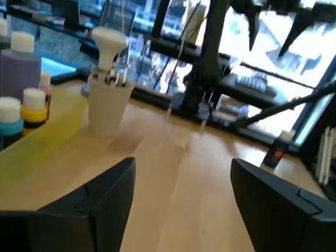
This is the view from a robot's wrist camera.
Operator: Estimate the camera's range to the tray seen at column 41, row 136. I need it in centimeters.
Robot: 29.7
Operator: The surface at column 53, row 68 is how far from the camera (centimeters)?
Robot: 318.2
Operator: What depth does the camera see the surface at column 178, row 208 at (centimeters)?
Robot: 33.5
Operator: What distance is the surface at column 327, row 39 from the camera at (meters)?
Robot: 2.849
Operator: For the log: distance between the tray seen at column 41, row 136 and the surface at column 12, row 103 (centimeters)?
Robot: 5.8
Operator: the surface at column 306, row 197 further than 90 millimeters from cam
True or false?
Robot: false
